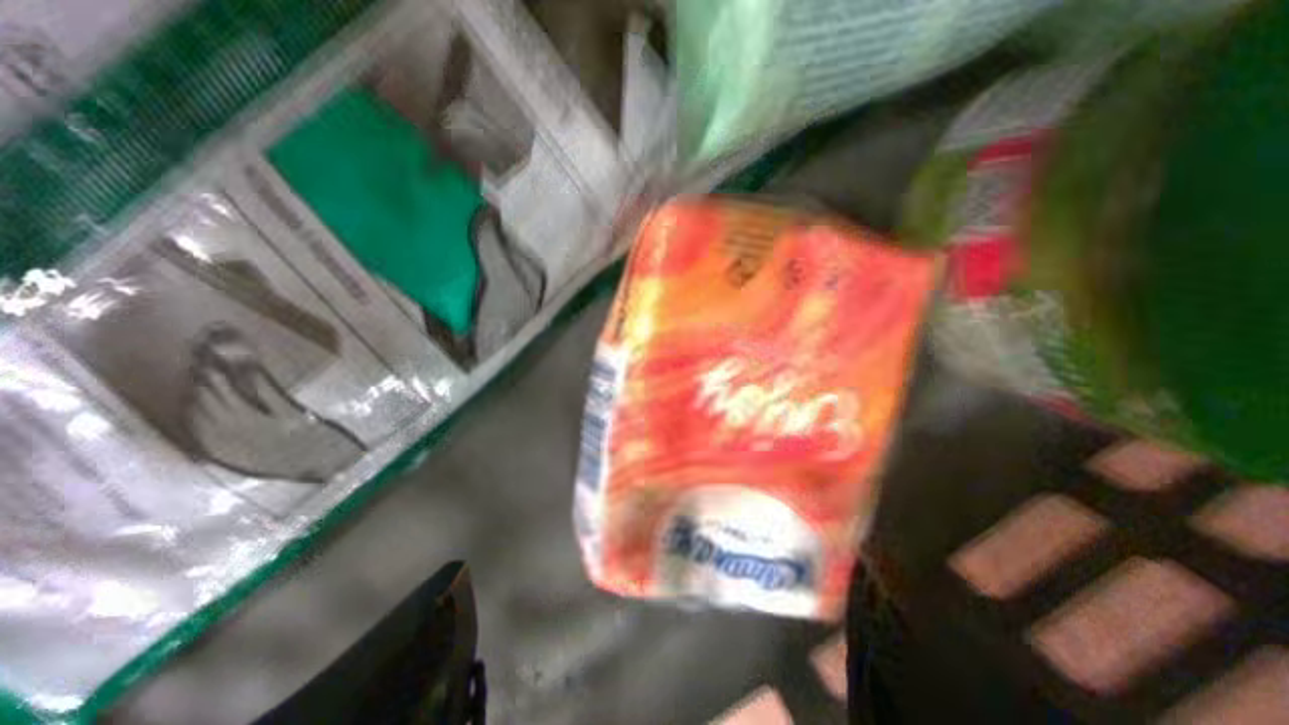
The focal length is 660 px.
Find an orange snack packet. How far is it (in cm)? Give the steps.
Location: (754, 353)
Edges: (689, 598), (794, 211)
Apparent size = sqrt((794 - 689)^2 + (598 - 211)^2) = 401 px
Physical size ≈ 7.3 cm
Distance from the camera = focal length * physical size / apparent size = 660 * 7.3 / 401 = 12.0 cm
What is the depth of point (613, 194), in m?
0.117
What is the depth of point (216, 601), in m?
0.130
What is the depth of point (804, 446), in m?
0.119
